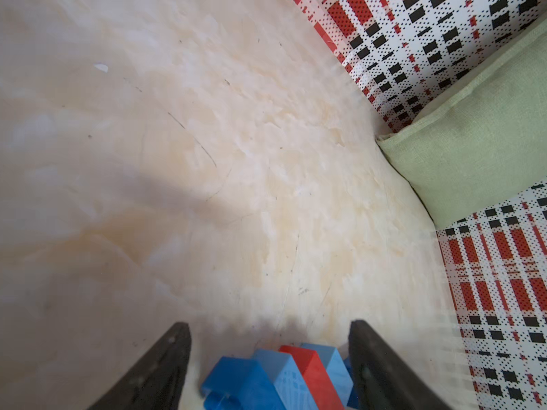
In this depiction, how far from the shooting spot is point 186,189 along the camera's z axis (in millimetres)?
153

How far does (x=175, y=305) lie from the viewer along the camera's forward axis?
13.0 cm

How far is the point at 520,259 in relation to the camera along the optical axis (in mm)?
588

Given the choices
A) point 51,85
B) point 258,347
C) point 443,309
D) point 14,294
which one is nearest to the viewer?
point 14,294

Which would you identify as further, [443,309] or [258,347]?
[443,309]

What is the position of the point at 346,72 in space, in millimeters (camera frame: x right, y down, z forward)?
(147, -249, 464)

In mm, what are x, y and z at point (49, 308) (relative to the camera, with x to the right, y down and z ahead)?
(-94, 40, 95)

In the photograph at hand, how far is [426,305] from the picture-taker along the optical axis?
1.428 feet

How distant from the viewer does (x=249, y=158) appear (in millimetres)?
203

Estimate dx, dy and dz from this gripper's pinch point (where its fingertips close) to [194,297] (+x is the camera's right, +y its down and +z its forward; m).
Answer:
(-0.046, 0.003, 0.043)

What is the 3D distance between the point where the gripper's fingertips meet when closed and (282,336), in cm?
9.5

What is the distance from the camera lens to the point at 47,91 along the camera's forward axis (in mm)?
112

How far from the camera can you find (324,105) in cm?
34.5

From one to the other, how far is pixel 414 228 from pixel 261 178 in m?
0.45

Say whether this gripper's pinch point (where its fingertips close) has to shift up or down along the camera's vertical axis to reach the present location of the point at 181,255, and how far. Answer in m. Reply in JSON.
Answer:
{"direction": "up", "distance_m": 0.021}

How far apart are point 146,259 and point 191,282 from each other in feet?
0.10

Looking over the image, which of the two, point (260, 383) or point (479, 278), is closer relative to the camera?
point (260, 383)

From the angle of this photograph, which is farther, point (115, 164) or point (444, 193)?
point (444, 193)

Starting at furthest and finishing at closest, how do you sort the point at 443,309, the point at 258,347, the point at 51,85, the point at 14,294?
the point at 443,309 → the point at 258,347 → the point at 51,85 → the point at 14,294

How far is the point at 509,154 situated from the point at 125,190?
2.079 ft

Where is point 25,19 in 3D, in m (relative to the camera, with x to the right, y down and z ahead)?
(-0.126, -0.088, 0.113)

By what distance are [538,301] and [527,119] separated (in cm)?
41.7

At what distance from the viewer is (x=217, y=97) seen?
19.5 cm

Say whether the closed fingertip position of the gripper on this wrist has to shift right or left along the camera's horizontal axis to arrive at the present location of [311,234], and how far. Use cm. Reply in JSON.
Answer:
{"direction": "right", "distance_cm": 4.1}

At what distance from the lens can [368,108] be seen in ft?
1.66

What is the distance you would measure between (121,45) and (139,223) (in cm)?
11.0

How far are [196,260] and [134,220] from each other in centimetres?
4.3
